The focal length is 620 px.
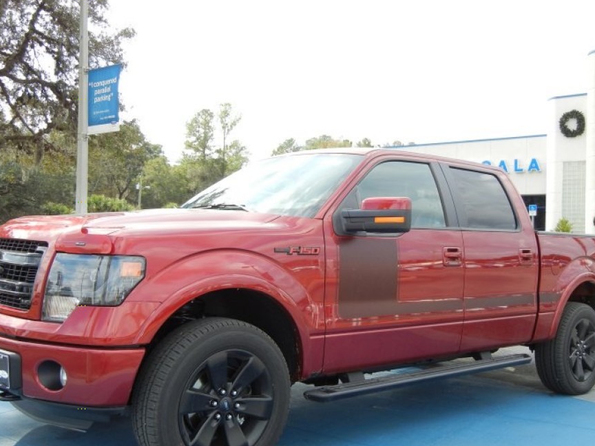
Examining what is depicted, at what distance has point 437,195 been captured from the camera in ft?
14.8

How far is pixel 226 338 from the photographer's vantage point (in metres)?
3.11

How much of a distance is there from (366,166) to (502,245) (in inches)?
53.7

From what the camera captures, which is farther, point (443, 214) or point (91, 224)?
point (443, 214)

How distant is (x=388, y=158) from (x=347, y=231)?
2.78ft

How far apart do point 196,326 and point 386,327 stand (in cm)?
130

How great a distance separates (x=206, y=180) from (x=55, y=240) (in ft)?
183

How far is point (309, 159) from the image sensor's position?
14.3 feet

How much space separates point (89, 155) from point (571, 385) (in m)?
16.1

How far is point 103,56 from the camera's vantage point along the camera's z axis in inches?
662

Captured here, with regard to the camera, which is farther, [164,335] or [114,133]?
[114,133]

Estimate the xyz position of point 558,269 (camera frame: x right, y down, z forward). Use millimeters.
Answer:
(2174, 387, 5160)

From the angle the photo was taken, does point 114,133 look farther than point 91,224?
Yes

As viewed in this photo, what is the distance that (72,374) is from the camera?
9.35 feet

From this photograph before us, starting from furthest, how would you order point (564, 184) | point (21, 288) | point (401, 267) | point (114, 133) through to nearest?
point (564, 184) > point (114, 133) > point (401, 267) > point (21, 288)

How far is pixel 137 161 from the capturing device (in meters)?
72.9

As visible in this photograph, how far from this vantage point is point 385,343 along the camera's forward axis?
3869mm

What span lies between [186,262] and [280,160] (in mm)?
1729

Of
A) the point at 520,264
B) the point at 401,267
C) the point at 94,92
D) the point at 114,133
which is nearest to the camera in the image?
the point at 401,267

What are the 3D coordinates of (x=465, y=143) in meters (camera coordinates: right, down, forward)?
(10.50, -4.96, 38.66)

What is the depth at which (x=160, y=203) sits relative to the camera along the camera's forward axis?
7607cm

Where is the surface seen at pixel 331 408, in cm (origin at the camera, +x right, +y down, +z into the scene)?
(27, 145, 481)

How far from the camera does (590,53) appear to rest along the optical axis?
31631mm
